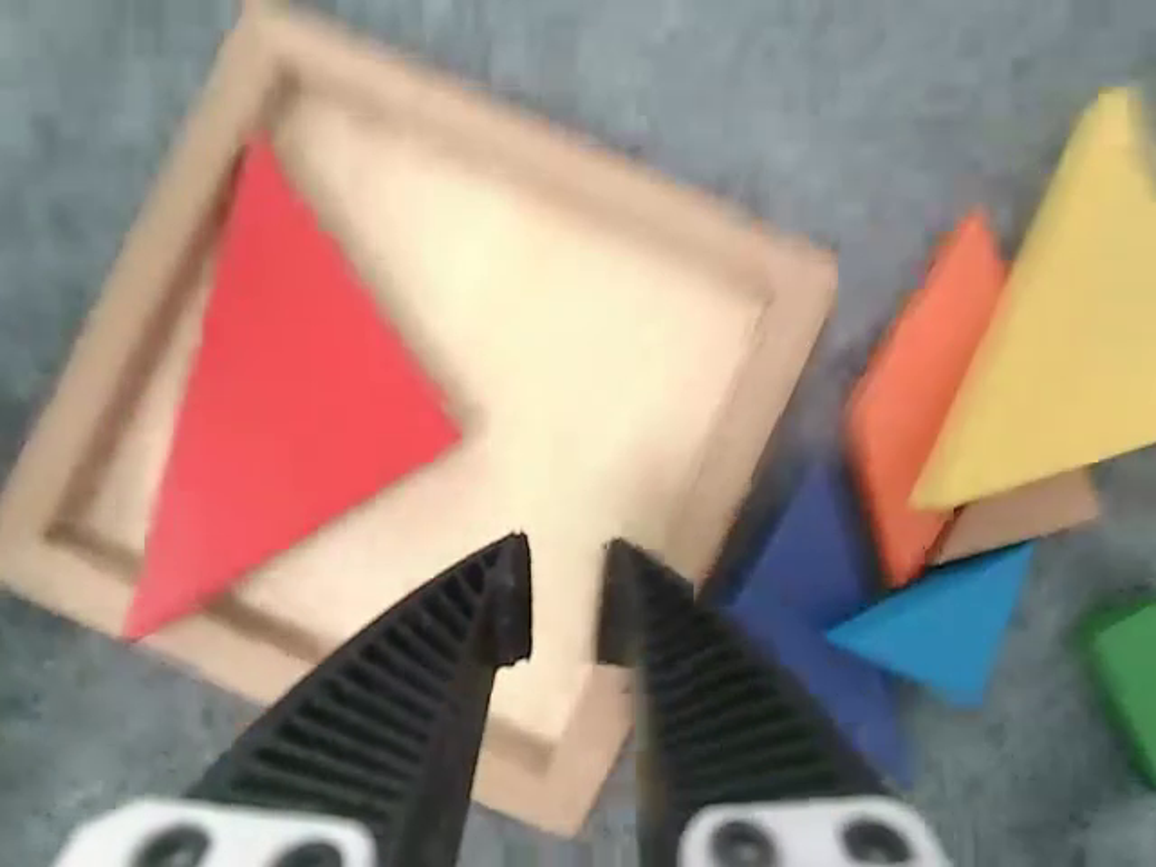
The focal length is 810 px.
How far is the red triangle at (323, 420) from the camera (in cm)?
15.7
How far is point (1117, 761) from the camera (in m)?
0.166
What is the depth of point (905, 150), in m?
0.169
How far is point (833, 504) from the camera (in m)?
0.161
